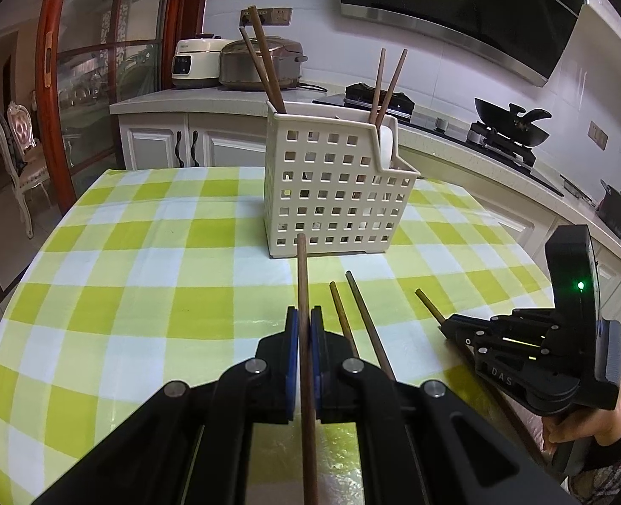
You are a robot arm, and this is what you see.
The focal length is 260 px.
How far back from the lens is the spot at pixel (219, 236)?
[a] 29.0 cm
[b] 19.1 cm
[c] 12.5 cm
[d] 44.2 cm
a
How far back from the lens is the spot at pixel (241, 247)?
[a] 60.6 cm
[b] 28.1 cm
b
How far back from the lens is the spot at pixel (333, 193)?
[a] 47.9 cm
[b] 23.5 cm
b
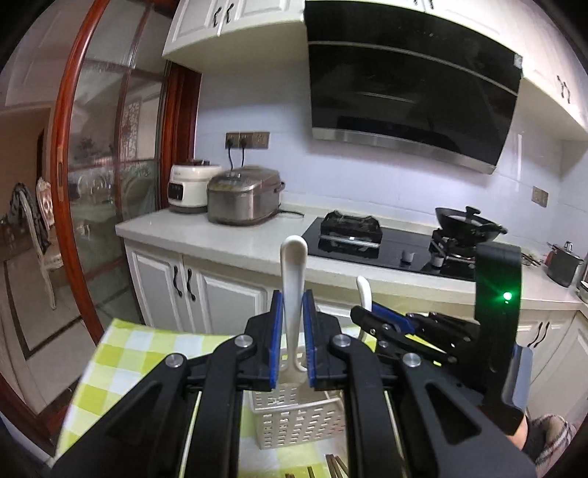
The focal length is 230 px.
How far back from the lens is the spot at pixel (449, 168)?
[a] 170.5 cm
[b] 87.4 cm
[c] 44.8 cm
b
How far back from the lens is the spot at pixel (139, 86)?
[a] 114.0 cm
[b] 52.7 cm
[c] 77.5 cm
c
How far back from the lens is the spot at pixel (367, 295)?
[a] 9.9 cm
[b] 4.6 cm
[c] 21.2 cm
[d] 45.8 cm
c
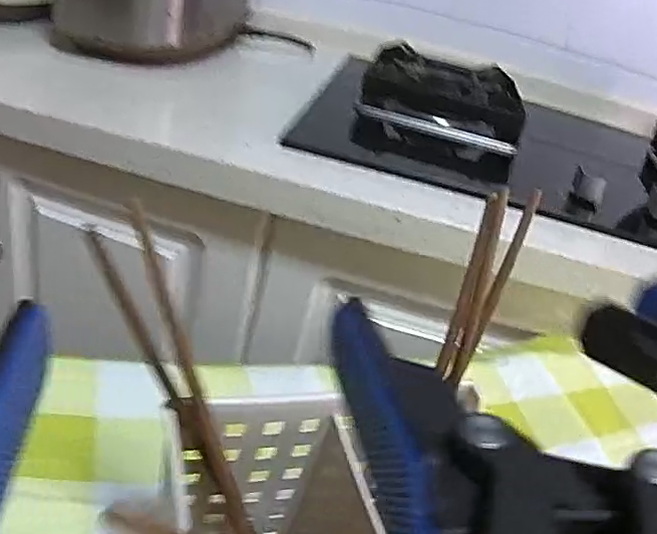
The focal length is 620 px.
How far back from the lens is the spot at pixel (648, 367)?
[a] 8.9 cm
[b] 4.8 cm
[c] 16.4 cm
c
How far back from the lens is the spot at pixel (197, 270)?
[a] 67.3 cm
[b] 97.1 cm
a
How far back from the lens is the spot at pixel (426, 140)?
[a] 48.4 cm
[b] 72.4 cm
b
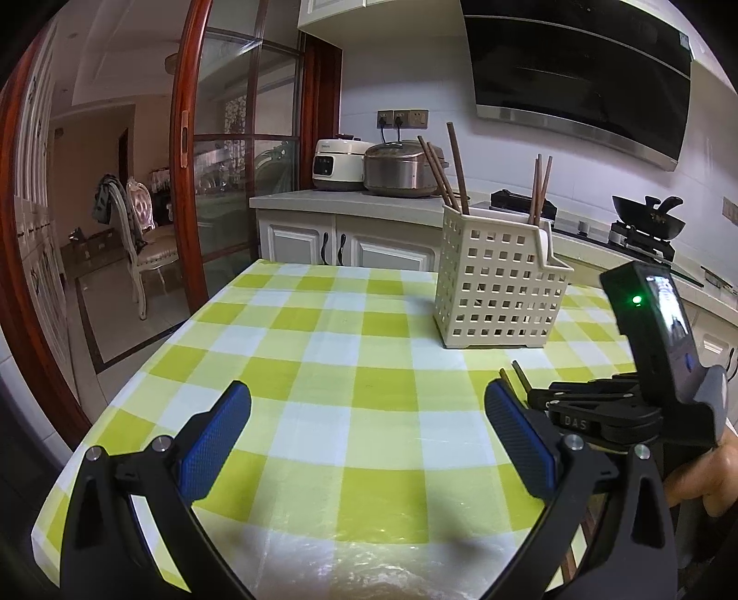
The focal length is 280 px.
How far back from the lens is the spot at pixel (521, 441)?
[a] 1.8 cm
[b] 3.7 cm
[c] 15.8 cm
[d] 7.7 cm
d
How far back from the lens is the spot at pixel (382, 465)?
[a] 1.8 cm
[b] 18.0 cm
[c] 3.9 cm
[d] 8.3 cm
b
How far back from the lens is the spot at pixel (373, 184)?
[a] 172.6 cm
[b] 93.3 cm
b
